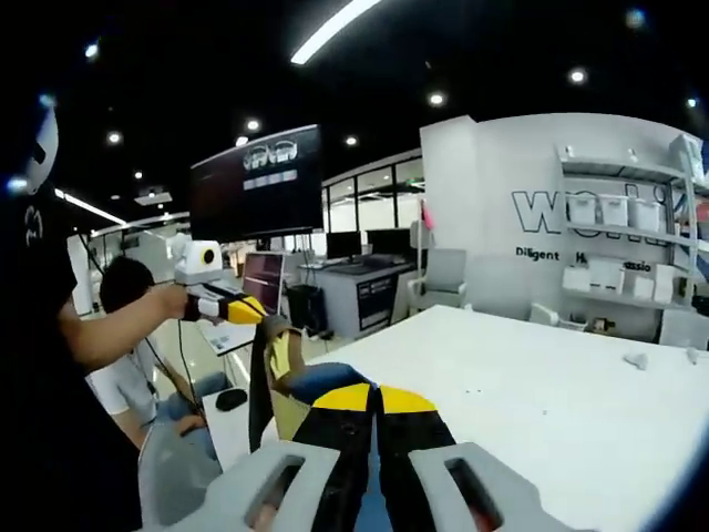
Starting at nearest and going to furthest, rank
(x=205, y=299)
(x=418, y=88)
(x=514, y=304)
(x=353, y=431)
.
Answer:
1. (x=353, y=431)
2. (x=205, y=299)
3. (x=514, y=304)
4. (x=418, y=88)

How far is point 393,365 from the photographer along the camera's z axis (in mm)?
711

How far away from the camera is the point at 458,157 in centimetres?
232.5

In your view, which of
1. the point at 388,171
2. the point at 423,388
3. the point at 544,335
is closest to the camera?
the point at 423,388

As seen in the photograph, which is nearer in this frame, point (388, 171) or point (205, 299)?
point (205, 299)

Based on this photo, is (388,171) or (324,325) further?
(388,171)

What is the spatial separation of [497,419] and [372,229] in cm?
392.9

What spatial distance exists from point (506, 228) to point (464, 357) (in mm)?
2184

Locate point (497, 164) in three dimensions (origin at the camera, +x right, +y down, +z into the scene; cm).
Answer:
(151.2, -131.5, 219.5)

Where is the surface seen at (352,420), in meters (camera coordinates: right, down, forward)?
(-0.006, 0.052, 0.074)

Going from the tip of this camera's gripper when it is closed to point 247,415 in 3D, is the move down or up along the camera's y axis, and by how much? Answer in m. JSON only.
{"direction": "down", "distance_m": 0.297}

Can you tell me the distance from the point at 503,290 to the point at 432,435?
1.603 meters

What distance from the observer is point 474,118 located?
2220 mm

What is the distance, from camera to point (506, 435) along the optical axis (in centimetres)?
35.1

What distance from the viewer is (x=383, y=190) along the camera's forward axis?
4061 mm

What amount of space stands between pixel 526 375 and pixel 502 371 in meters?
0.082

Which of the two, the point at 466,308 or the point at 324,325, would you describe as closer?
the point at 466,308

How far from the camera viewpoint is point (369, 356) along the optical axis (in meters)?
0.775

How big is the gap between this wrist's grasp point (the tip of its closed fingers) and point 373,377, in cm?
57.3

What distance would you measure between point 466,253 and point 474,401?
208.6cm

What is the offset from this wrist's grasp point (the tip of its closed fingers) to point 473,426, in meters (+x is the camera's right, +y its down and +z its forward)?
(0.224, 0.276, 0.278)

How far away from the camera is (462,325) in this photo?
96.8cm

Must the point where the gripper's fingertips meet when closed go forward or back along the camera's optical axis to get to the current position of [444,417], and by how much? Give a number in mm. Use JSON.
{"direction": "forward", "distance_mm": 325}

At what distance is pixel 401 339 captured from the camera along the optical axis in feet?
2.913

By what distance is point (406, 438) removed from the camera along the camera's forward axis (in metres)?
0.062

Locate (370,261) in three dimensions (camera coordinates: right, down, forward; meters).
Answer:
(0.032, -0.207, 2.960)

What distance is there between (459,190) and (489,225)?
1.765 ft
